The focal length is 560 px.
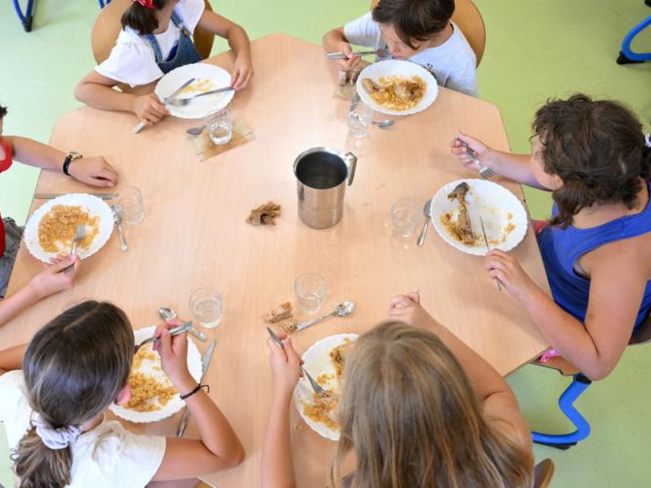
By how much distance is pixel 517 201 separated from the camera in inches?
61.7

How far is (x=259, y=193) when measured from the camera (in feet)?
5.15

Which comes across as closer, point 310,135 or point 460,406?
point 460,406

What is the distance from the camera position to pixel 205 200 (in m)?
1.55

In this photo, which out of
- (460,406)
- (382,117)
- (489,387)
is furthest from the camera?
(382,117)

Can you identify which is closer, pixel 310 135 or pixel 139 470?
pixel 139 470

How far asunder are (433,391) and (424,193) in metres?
0.76

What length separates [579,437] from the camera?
1889mm

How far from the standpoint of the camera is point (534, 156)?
1520 millimetres

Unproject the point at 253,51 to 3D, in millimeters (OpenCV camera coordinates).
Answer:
(-254, -677, 1960)

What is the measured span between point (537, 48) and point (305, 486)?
10.1 ft

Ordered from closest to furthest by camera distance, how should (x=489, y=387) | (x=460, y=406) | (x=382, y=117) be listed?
(x=460, y=406), (x=489, y=387), (x=382, y=117)

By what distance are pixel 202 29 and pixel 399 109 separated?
2.95 ft

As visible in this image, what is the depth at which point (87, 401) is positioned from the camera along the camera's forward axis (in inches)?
40.7

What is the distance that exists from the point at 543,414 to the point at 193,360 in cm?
147

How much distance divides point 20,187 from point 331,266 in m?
1.95

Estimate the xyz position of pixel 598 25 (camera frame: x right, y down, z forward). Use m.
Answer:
(1.64, -1.32, 3.49)

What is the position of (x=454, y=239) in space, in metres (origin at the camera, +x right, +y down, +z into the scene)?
(0.34, -0.01, 1.49)

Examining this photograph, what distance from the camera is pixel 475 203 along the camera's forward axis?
1.58 meters

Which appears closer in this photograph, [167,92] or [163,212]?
[163,212]

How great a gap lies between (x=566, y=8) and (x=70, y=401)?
3.68 meters

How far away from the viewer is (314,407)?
47.6 inches

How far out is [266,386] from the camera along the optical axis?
1.25 m
